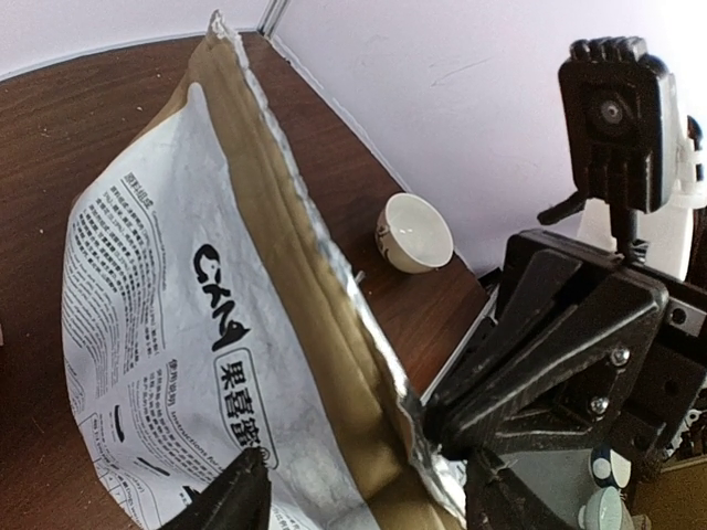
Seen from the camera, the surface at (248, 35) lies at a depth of 61.9 cm.
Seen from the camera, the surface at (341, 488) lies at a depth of 10.0 cm.
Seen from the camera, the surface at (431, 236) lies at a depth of 53.4 cm.
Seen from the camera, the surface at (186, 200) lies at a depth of 13.6 cm.
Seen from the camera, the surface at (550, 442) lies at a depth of 10.4 cm.
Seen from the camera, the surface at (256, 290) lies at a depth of 11.5 cm.
